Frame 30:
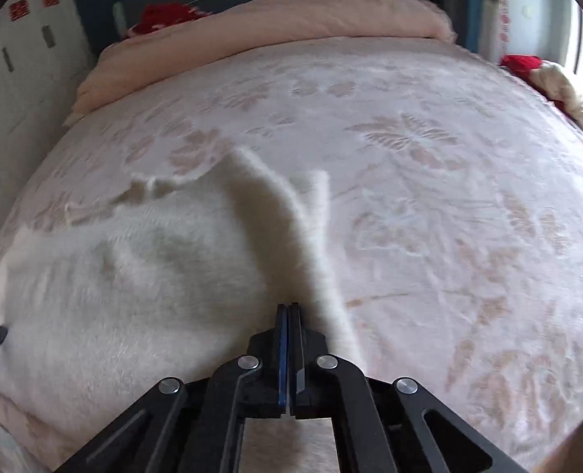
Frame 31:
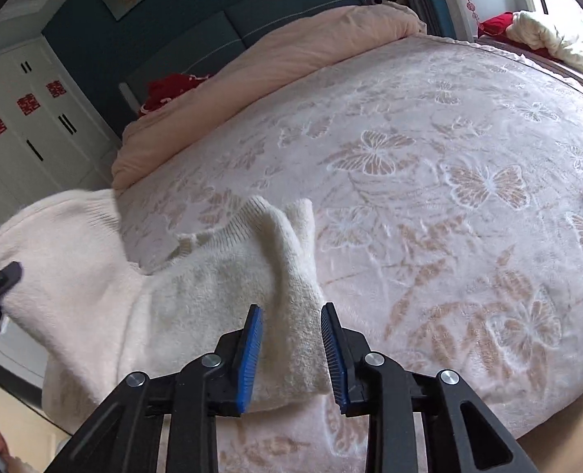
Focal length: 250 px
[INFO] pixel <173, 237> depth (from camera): 44.9 centimetres
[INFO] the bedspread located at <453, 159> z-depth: 26.7 centimetres
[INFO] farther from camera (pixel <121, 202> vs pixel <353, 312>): pixel <121, 202>
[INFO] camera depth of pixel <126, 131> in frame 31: 122.3 centimetres
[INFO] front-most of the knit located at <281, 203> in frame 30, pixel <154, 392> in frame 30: pixel <154, 392> in frame 30
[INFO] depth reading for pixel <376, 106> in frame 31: 45.4 centimetres
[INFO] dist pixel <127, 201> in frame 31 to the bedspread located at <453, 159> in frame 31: 105.4 centimetres
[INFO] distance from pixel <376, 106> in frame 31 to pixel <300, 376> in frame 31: 50.2 centimetres
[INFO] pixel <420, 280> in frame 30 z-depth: 15.9 centimetres
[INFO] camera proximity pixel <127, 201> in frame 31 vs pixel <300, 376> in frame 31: pixel <300, 376> in frame 31
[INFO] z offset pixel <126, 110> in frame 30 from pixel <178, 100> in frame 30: 7.3 centimetres
